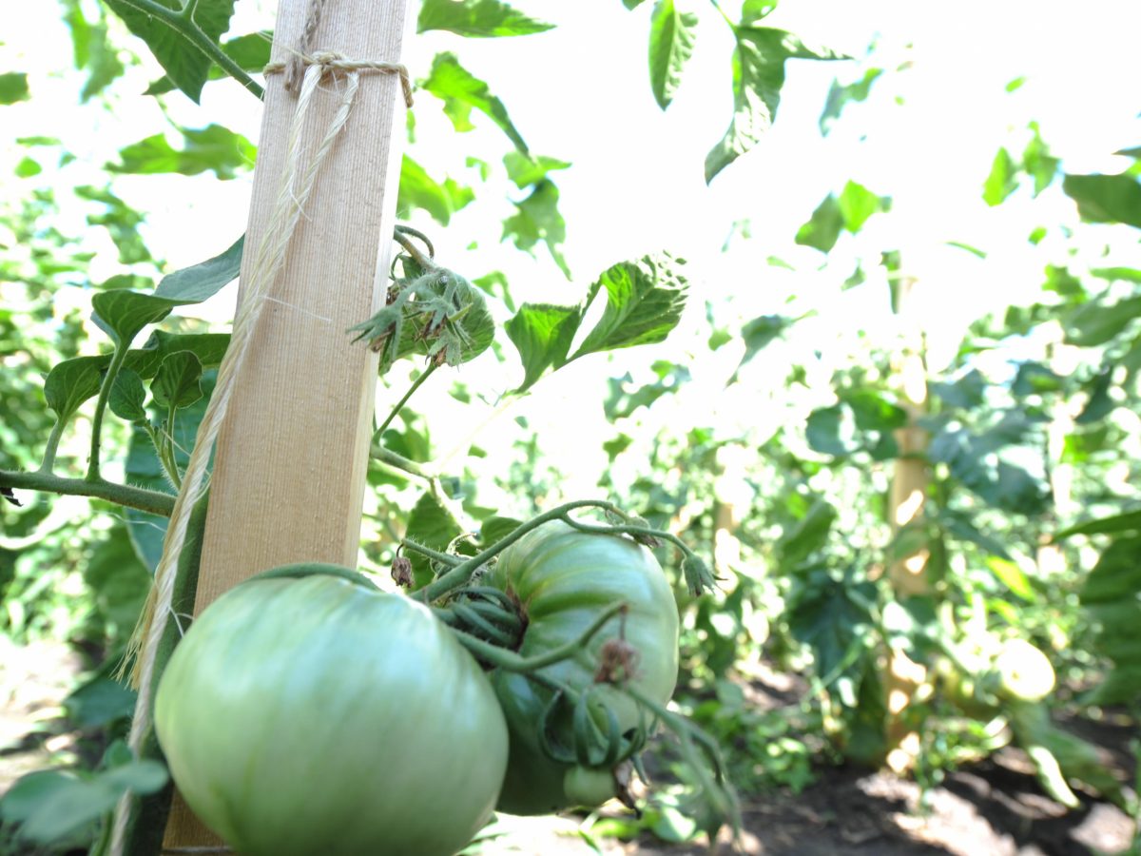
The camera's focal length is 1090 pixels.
**Question:** How much more depth does the spot at pixel x=167, y=45 have than the spot at pixel x=436, y=690 in millimeters? Roughly is fine. Spell it out.
**Answer:** Two hundred fourteen millimetres

**Question:** Find how much deeper the spot at pixel x=647, y=264 is than the large green tomato located at x=563, y=615 in this image. (in millimeters) Roughly is fine. Spell it out.
**Answer:** One hundred two millimetres

**Question:** What distance separates the spot at pixel x=339, y=402 from the camera in millimeters? Roughly is fine. Spell it out.
**Answer:** Three hundred sixty-four millimetres

**Question:** What's the 3D distance the large green tomato located at x=563, y=615 to the spot at pixel x=647, y=264 in millimeters? Roughly is fine. Spell it out.
**Answer:** One hundred fifty-nine millimetres

**Question:** How far is the spot at pixel x=436, y=690 from the spot at pixel x=167, y=45 in millimeters? Roughly is fine. Spell it out.
**Answer:** Three hundred forty-five millimetres

